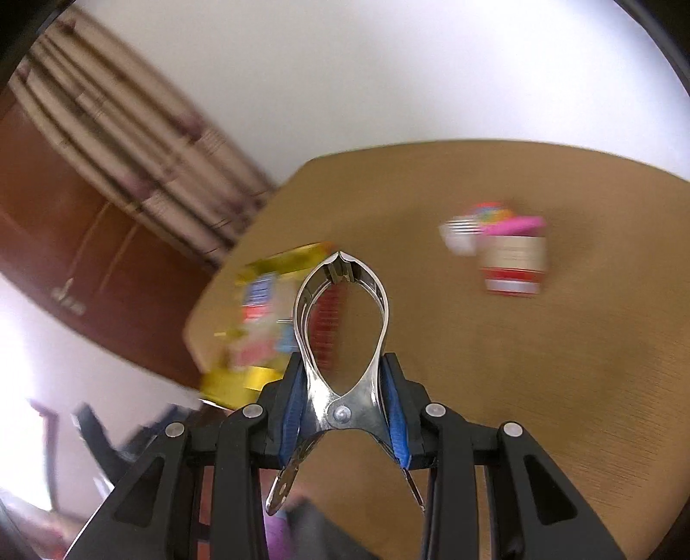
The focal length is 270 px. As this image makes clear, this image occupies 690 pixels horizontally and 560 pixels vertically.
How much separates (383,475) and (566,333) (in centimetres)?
20.2

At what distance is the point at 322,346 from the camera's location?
29.0 centimetres

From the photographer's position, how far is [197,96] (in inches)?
23.17

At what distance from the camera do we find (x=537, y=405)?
0.158 m

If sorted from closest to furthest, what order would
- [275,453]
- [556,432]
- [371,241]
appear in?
[275,453], [556,432], [371,241]

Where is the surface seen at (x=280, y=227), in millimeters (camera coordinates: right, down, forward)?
(-137, -129, 510)

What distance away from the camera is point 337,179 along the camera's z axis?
0.493m

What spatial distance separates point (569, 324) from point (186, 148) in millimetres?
1059

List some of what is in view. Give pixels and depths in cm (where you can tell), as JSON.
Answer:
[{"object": "tray", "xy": [232, 384]}, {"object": "metal spring clamp", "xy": [343, 328], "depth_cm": 30.1}]

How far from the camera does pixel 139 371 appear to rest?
0.950m

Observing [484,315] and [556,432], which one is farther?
[484,315]

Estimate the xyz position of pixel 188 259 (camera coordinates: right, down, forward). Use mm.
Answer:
(-624, -123, 893)

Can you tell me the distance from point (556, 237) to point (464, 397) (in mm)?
191

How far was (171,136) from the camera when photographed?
25.17 inches

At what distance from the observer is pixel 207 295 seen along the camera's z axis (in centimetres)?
54.2

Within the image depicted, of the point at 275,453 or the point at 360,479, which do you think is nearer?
the point at 275,453

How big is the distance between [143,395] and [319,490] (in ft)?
4.313

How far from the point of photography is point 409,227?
1.073ft
